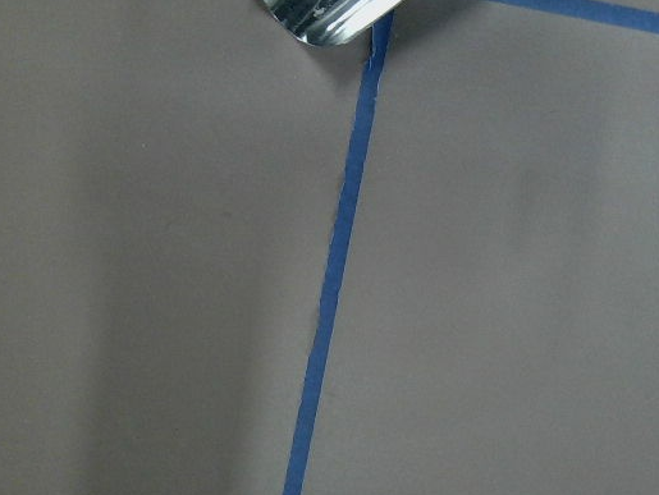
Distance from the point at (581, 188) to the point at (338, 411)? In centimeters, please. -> 17.9 cm
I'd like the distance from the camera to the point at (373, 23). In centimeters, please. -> 30.8 cm
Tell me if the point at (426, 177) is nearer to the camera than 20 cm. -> No
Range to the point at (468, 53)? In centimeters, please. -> 30.7 cm
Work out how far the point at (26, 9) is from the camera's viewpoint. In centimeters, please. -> 31.8 cm
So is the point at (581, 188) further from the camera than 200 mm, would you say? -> Yes
